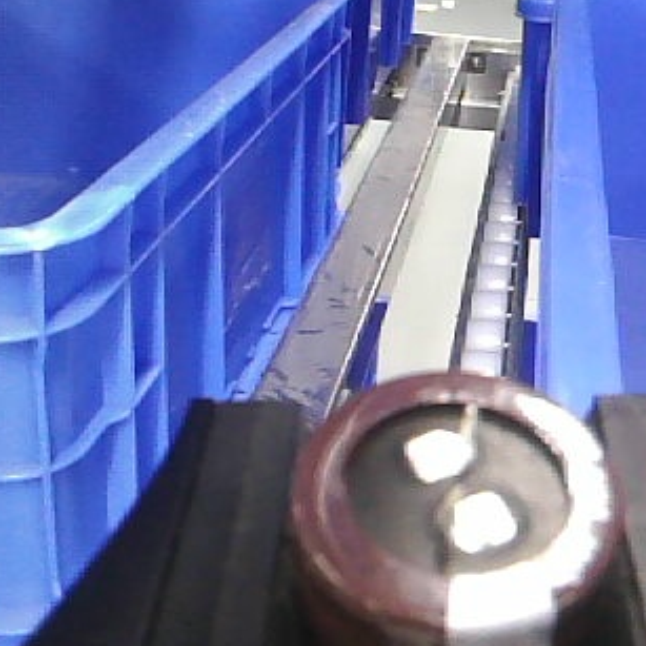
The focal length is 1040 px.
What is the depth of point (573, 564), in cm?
7.8
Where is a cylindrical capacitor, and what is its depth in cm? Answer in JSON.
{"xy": [459, 520], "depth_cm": 8.1}
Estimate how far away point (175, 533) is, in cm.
8.5
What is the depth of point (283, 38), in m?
0.50
